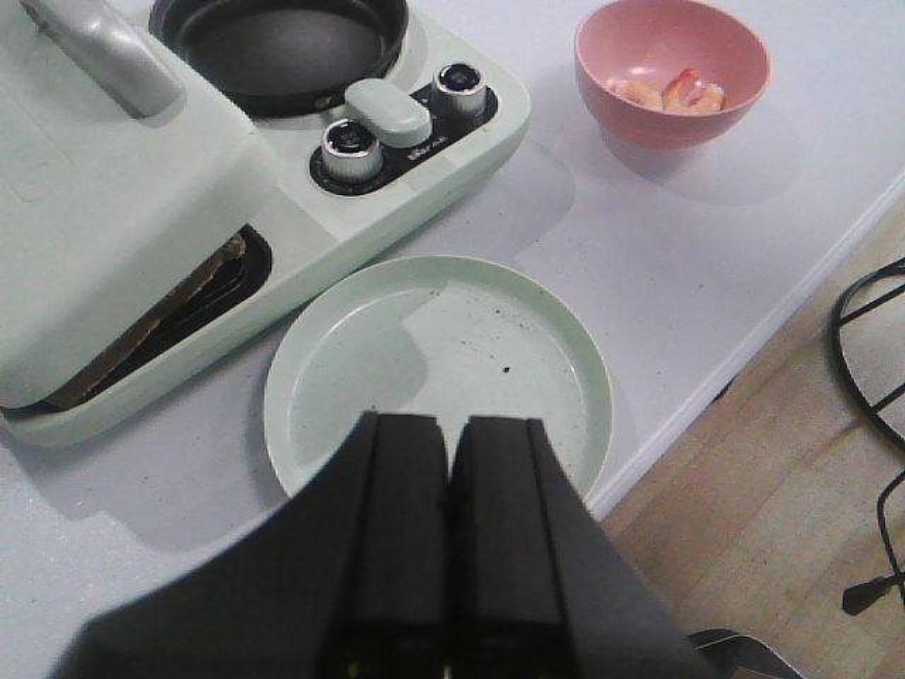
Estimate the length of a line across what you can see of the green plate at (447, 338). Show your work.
True size: about 18.2 cm
Edge pixels: (269, 374), (607, 377)
Size in pixels = sqrt((607 - 269)^2 + (377 - 374)^2) = 338 px
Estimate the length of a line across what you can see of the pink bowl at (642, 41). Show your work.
True size: about 13.4 cm
Edge pixels: (577, 74), (768, 74)
Size in pixels = 768 - 577 = 191 px
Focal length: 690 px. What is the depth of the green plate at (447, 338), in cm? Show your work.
Distance = focal length * true size / size in pixels = 690 * 18.2 / 338 = 37.2 cm
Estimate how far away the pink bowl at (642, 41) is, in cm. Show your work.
Distance = focal length * true size / size in pixels = 690 * 13.4 / 191 = 48.4 cm
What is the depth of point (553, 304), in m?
0.41
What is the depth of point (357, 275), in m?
0.41
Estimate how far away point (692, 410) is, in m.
0.39
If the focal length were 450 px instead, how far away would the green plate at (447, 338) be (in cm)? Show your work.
Distance = focal length * true size / size in pixels = 450 * 18.2 / 338 = 24.2 cm
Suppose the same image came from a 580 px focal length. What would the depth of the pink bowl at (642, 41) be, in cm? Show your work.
Distance = focal length * true size / size in pixels = 580 * 13.4 / 191 = 40.7 cm
